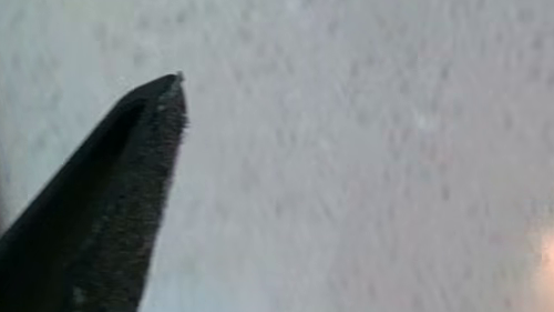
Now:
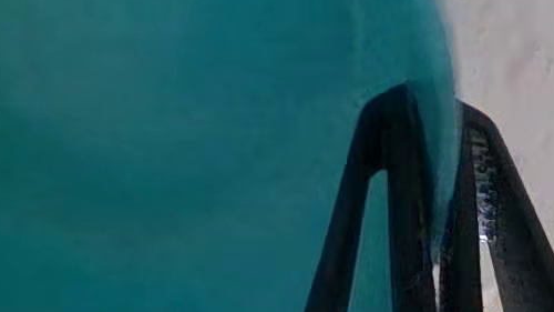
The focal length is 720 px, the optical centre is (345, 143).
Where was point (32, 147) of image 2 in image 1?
out of view
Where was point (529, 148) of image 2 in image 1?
out of view
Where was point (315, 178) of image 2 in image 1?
out of view
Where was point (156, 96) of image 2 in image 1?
out of view
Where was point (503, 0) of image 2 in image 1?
out of view
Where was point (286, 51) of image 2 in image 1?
out of view
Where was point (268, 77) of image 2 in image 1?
out of view
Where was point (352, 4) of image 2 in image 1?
out of view
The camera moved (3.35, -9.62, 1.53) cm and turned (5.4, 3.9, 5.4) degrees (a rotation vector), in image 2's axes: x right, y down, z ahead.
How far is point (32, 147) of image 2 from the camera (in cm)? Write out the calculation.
Match in image 1: out of view, so can't triangulate
Estimated depth ≈ 15.7 cm
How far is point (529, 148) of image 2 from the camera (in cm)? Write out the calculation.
Match in image 1: out of view, so can't triangulate
Estimated depth ≈ 16.5 cm
